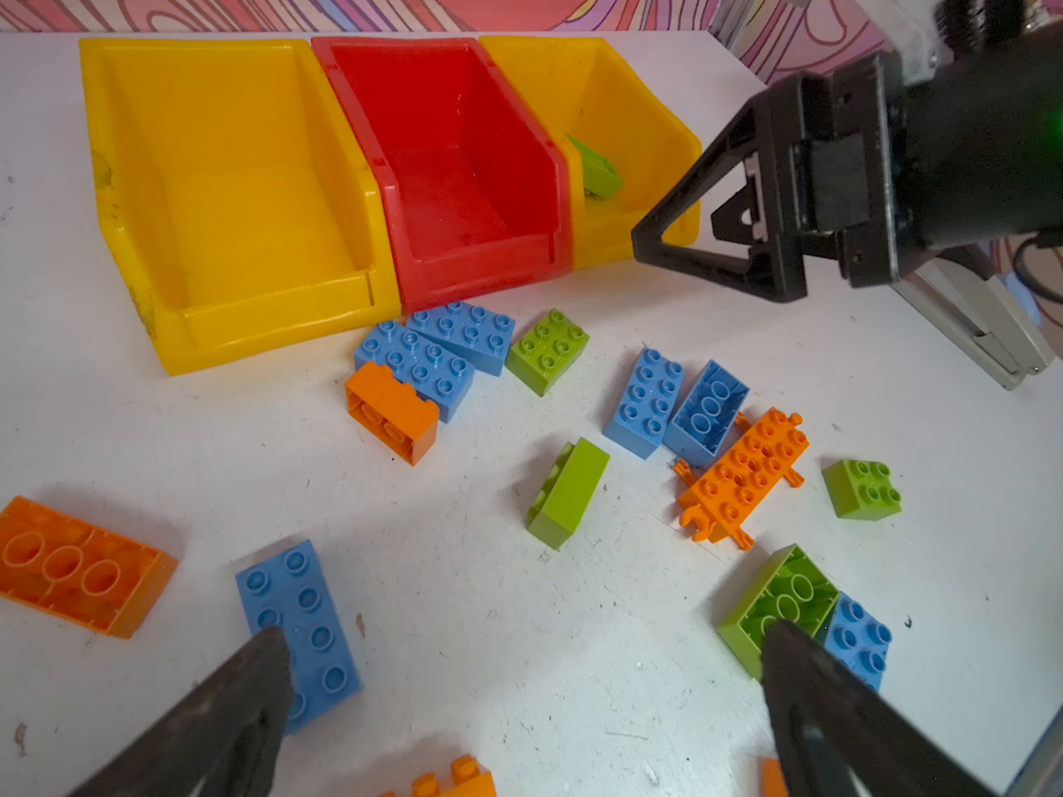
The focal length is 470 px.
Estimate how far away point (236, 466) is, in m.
0.241
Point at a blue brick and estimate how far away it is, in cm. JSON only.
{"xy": [283, 589], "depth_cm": 20.3}
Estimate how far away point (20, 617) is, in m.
0.194
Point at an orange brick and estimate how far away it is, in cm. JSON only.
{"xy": [386, 405], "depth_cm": 24.2}
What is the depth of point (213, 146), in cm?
32.1
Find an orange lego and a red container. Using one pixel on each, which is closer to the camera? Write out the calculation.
Orange lego: pixel (45, 559), depth: about 19.0 cm
Red container: pixel (470, 165), depth: about 39.6 cm
Compare the depths: 19.0 < 39.6
Closer to the camera: orange lego
